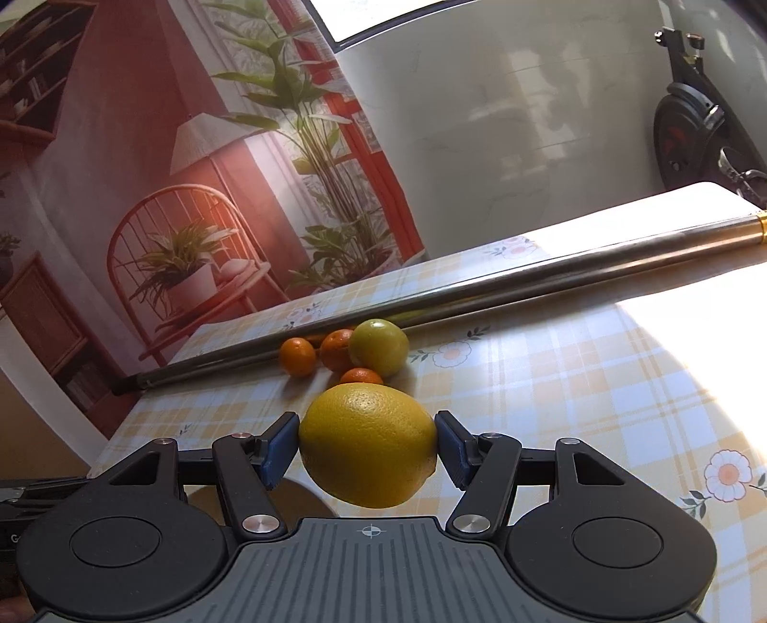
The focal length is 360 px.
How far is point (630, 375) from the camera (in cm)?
17.8
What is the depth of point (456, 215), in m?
1.301
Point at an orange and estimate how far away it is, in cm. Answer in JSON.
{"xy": [296, 353], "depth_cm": 33.4}
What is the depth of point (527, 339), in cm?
25.1
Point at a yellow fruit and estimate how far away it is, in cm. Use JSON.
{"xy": [366, 440], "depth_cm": 12.1}
